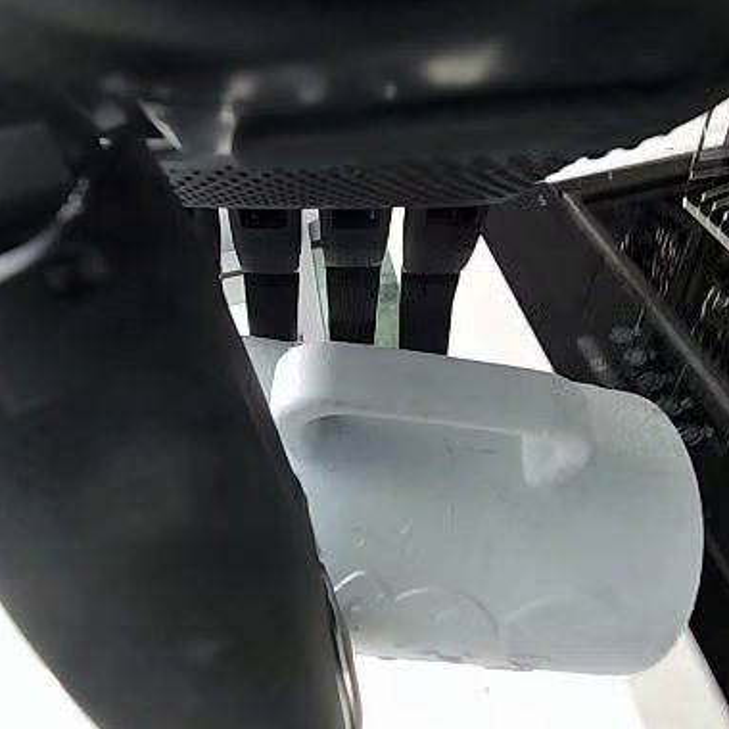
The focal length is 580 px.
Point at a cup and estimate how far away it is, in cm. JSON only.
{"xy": [497, 517], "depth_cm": 10.8}
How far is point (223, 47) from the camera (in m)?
0.045
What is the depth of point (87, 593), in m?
0.056
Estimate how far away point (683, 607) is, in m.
0.111
